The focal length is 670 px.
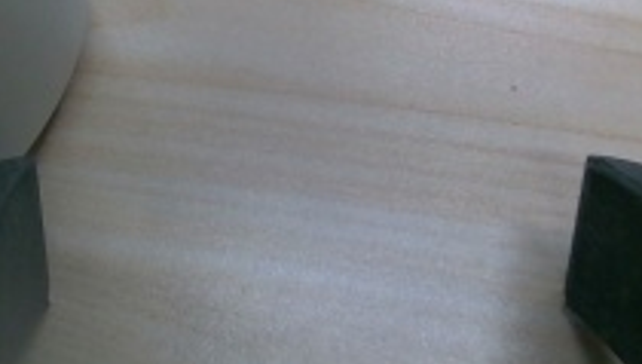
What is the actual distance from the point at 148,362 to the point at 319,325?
0.03 m

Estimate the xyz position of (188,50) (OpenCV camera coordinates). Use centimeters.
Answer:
(-2.6, -2.5, 12.6)

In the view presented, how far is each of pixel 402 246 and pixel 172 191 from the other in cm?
4.0

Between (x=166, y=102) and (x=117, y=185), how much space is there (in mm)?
19

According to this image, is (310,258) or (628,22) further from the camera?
(628,22)

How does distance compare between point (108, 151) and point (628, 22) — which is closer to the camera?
point (108, 151)

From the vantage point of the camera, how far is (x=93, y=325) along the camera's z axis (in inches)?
4.02

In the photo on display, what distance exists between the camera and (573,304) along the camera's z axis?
0.11 metres

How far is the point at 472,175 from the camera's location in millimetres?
120

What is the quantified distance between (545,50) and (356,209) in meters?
0.05

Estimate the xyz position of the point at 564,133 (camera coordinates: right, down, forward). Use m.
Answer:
(0.044, -0.009, 0.126)

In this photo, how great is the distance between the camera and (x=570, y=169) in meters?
0.12

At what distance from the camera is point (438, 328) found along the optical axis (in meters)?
0.11

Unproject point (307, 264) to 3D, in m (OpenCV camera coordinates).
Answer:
(-0.003, 0.013, 0.110)

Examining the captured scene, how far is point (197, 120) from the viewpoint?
0.12 m

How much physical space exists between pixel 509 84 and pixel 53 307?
91mm

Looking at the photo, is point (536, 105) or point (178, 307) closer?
point (178, 307)

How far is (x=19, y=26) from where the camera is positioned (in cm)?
8.6

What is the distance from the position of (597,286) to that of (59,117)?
0.09 meters

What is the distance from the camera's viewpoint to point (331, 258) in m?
0.11

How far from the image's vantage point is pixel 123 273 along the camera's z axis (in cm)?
10.6
